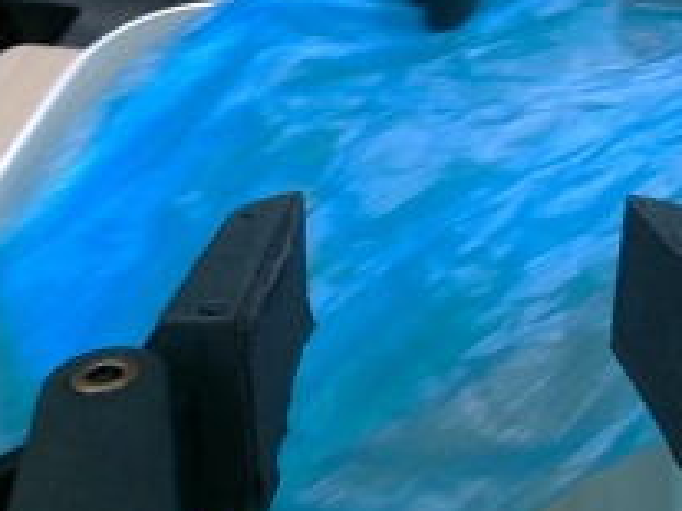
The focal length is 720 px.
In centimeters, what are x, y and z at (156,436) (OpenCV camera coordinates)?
(-1.6, 1.5, 6.4)

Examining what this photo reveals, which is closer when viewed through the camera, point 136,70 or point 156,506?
point 156,506

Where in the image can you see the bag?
(482, 150)

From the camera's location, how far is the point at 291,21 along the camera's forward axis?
0.192 meters

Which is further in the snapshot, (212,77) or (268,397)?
(212,77)

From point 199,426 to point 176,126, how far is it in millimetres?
126

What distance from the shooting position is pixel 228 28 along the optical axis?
197 mm

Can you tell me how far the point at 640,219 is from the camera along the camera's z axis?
0.304ft

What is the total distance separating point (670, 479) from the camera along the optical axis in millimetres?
143

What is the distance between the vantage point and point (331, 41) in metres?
0.188

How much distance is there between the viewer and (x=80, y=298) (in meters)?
0.181

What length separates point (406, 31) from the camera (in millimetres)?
185

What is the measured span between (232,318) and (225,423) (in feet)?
0.040

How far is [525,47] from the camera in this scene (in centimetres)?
17.9

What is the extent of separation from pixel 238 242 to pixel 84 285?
10.1 cm

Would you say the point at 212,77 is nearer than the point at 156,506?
No

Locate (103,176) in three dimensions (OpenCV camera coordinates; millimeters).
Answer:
(-60, -21, 189)

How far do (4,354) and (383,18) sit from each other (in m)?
0.127
